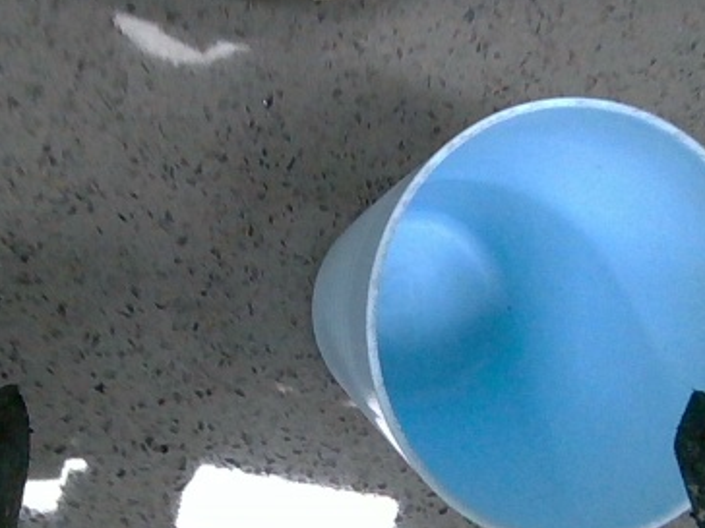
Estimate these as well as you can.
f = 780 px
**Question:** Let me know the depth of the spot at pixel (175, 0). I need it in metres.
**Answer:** 0.199

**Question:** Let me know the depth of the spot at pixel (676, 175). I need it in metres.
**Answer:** 0.149

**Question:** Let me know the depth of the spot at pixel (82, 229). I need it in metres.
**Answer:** 0.188

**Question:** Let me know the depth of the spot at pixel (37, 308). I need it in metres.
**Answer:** 0.184

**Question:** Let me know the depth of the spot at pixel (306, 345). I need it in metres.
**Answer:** 0.205

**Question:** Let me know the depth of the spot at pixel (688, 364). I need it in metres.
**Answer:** 0.155

